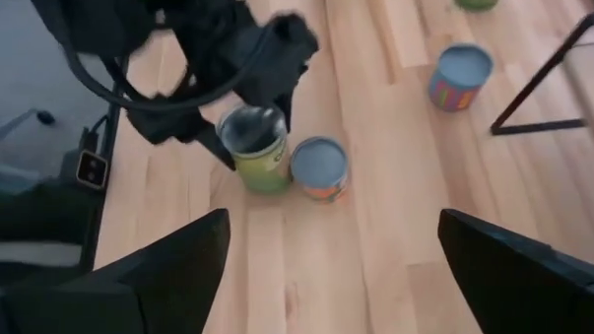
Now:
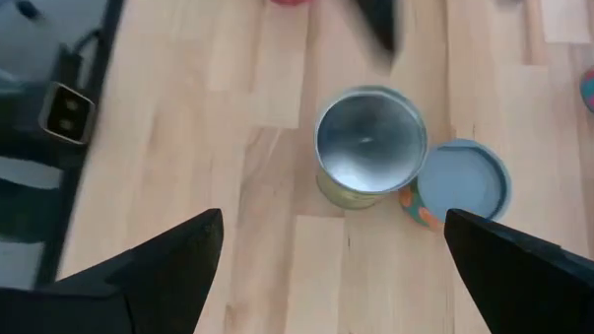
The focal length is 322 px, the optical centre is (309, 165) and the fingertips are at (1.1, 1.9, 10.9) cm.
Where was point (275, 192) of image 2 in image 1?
[232, 199]
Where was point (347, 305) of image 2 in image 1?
[289, 263]
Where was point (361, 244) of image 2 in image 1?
[293, 220]
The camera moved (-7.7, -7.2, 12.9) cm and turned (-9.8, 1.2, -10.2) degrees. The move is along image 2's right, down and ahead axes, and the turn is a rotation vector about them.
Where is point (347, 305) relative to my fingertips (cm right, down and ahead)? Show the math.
Match in image 1: (289, 263)
Lens distortion: small
With the camera's turn undone = (289, 263) rotated by (9.8, -1.2, 10.2) degrees = (271, 200)
Shift in y = 200 − 305 = -105 px
Pixels from centre = 200 − 165 = 35 px
Depth = (focal length × move down − pixels from centre × move ahead) ÷ shift = (322 × (-7.2) − 35 × 12.9) ÷ (-105) = (-2318.4 − 451.5) ÷ (-105) = -2769.9 ÷ (-105) = 26.4 cm
Right of the camera = (x − centre x) × depth ÷ focal length = (347 − 309) × 26.4 ÷ 322 = 3.1 cm
Down from the camera = (y − centre y) × depth ÷ focal length = (305 − 165) × 26.4 ÷ 322 = 11.5 cm
Offset = (right, down, depth) − fingertips = (3.1, 11.5, 26.4) − (1.1, 1.9, 10.9) = (2.0, 9.6, 15.5) cm
Would closing now pinch that exact spot? no
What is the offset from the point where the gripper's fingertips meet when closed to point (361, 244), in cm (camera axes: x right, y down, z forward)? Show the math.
Match in image 1: (293, 220)
Lens distortion: small
With the camera's turn undone = (293, 220) rotated by (9.8, -1.2, 10.2) degrees = (282, 160)
Shift in y = 160 − 244 = -84 px
Pixels from centre = 160 − 165 = -5 px
Depth = (focal length × move down − pixels from centre × move ahead) ÷ shift = (322 × (-7.2) − (-5) × 12.9) ÷ (-84) = (-2318.4 − (-64.5)) ÷ (-84) = -2253.9 ÷ (-84) = 26.8 cm
Right of the camera = (x − centre x) × depth ÷ focal length = (361 − 309) × 26.8 ÷ 322 = 4.3 cm
Down from the camera = (y − centre y) × depth ÷ focal length = (244 − 165) × 26.8 ÷ 322 = 6.6 cm
Offset = (right, down, depth) − fingertips = (4.3, 6.6, 26.8) − (1.1, 1.9, 10.9) = (3.2, 4.7, 15.9) cm
Would closing now pinch that exact spot? no
